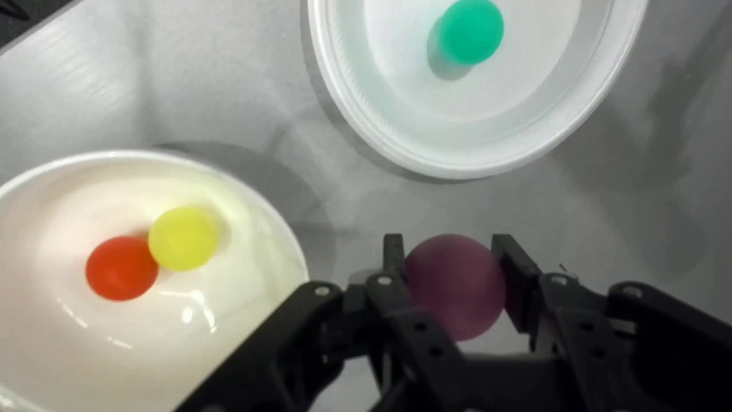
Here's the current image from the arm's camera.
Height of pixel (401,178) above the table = 0 centimeters.
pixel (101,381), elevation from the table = 7 centimeters.
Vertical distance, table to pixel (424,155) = 2 centimeters.
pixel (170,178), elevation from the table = 2 centimeters.
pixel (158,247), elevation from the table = 5 centimeters.
